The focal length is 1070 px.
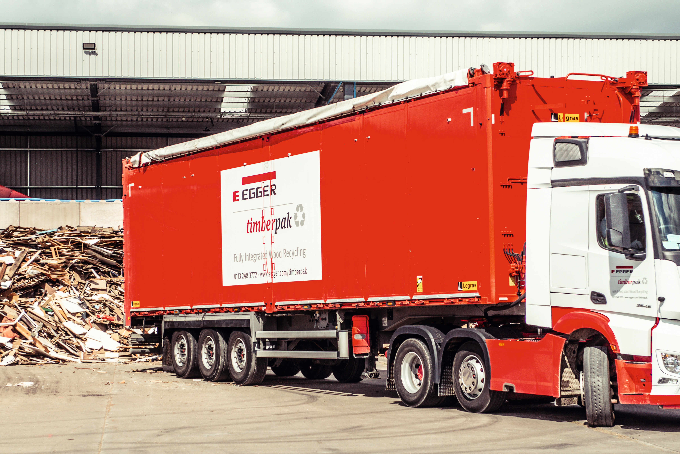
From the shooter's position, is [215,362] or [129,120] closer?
[215,362]

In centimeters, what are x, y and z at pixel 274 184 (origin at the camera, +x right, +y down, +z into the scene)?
(-108, -70, 1749)

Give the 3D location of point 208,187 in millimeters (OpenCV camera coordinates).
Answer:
(-2372, -718, 19349)

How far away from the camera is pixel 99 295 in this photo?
2649cm

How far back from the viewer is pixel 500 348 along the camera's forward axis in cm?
1319

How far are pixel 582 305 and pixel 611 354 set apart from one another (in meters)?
0.64

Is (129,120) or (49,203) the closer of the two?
(49,203)

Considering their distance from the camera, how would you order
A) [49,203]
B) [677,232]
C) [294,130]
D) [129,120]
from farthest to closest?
[129,120] > [49,203] > [294,130] > [677,232]

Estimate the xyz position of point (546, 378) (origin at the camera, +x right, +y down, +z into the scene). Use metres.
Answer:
(2.41, 1.77, 12.59)

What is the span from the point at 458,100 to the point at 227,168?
21.1ft

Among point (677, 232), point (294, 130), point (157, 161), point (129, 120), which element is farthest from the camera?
point (129, 120)

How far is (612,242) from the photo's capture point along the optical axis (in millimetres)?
11973

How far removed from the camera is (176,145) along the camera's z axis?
1977cm

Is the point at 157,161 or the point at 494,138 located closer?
the point at 494,138

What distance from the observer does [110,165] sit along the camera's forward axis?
4483 cm

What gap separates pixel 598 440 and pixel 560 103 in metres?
4.33

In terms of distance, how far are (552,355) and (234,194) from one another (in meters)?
7.72

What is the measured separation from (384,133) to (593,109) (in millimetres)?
2863

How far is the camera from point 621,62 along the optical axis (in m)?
34.6

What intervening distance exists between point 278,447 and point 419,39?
24.4 meters

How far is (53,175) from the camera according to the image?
4445 centimetres

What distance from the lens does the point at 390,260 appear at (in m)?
14.7

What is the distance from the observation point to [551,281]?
41.6ft
